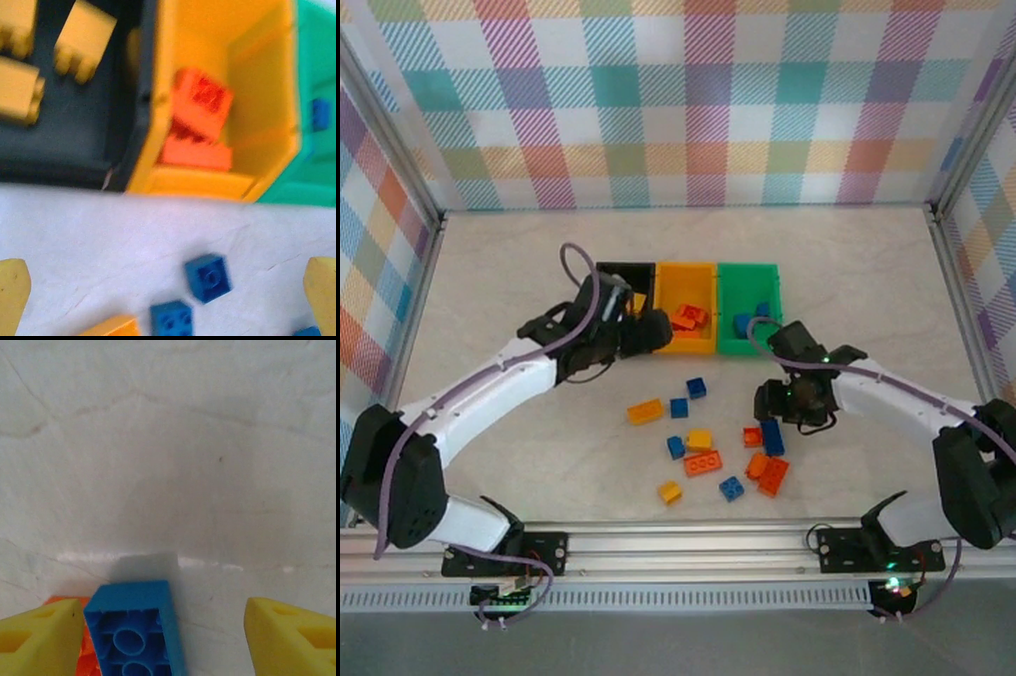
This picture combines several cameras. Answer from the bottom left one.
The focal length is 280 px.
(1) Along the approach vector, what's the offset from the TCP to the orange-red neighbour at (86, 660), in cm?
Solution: 1.6 cm
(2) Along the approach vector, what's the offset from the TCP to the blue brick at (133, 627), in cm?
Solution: 0.6 cm
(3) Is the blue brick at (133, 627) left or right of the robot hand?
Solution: left
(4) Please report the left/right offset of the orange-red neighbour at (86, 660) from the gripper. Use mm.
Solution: left: 35 mm
